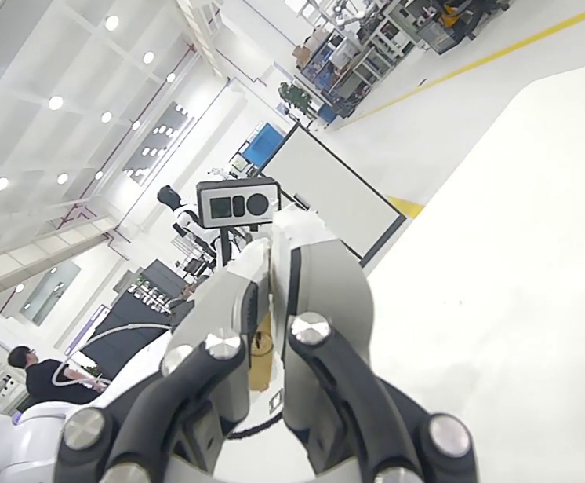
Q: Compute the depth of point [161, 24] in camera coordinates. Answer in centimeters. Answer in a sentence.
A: The depth of point [161, 24] is 557 cm.
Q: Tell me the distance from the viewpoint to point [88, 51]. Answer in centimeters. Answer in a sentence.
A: The distance between the lens and point [88, 51] is 461 cm.
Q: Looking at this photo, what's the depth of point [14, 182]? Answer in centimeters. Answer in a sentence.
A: The distance from the camera to point [14, 182] is 502 cm.
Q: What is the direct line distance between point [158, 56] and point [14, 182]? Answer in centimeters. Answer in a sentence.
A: Between point [158, 56] and point [14, 182], the distance is 315 cm.
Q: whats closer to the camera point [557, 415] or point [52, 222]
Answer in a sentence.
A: Point [557, 415] and point [52, 222] differ in depth, and the closer of them is point [557, 415].
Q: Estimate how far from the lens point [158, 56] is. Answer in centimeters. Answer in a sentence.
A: The distance between the lens and point [158, 56] is 606 cm.
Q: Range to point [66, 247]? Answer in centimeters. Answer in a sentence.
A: Point [66, 247] has a depth from the camera of 610 cm.
